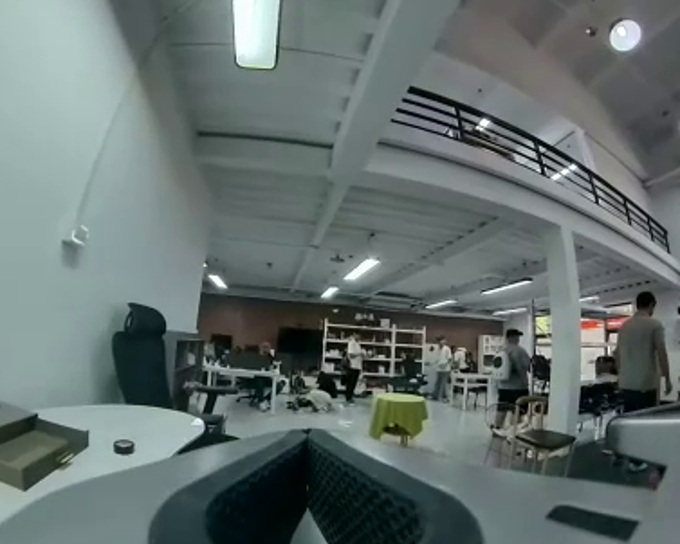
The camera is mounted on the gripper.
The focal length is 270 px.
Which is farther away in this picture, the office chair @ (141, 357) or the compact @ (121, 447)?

The office chair.

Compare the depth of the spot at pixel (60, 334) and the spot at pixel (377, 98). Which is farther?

The spot at pixel (377, 98).

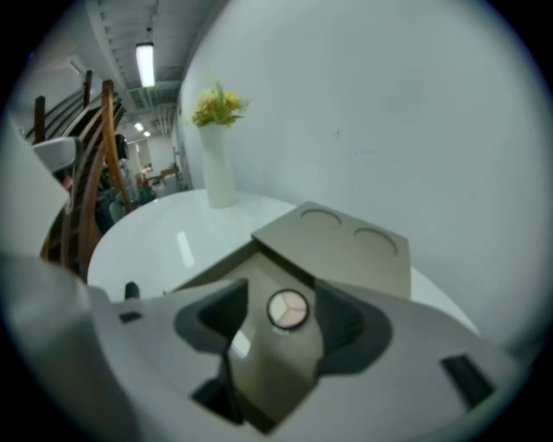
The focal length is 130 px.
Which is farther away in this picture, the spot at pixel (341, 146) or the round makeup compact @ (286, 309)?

The spot at pixel (341, 146).

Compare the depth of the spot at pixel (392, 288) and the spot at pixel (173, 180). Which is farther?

The spot at pixel (173, 180).

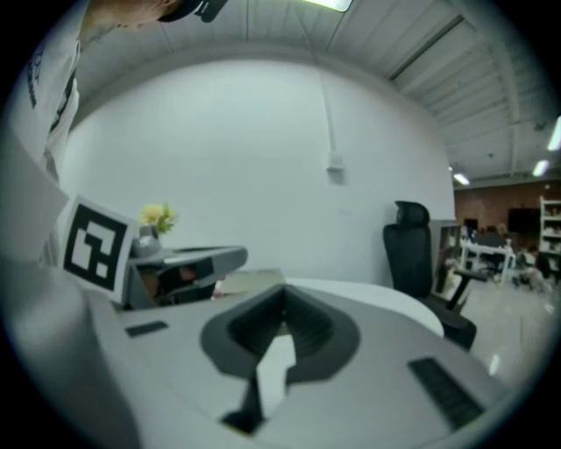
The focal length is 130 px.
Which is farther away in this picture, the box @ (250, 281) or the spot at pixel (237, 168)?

The spot at pixel (237, 168).

